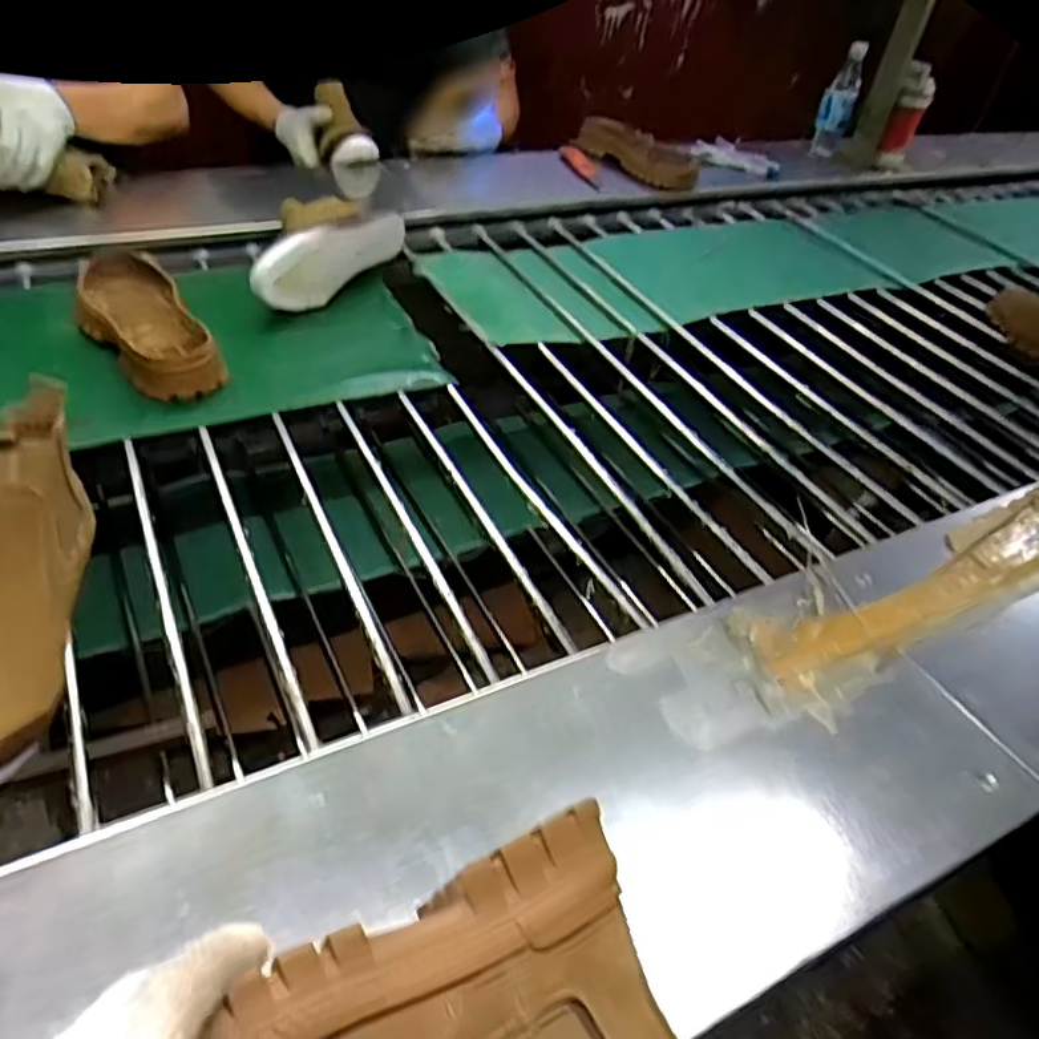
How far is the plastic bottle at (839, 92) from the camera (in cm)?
155.1
